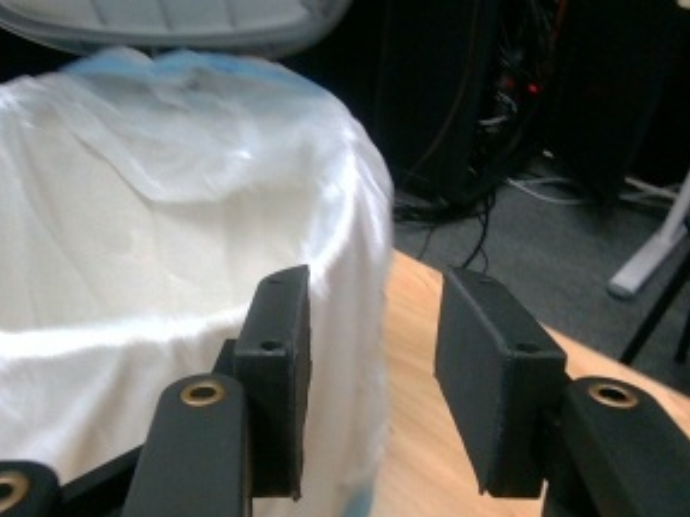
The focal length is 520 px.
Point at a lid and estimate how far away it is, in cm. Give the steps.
Pixel: (248, 27)
Opposite edges: (10, 28), (330, 28)
Apparent size = 330 - 10 = 320 px
Actual size ≈ 15.9 cm
Distance = focal length · actual size / apparent size = 520 · 15.9 / 320 = 25.8 cm
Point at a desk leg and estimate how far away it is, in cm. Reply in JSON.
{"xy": [633, 272], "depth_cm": 151.1}
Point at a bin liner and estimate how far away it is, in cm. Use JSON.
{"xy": [54, 234], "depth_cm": 28.9}
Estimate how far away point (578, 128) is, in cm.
176.3
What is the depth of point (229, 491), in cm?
5.3
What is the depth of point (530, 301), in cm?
148.0
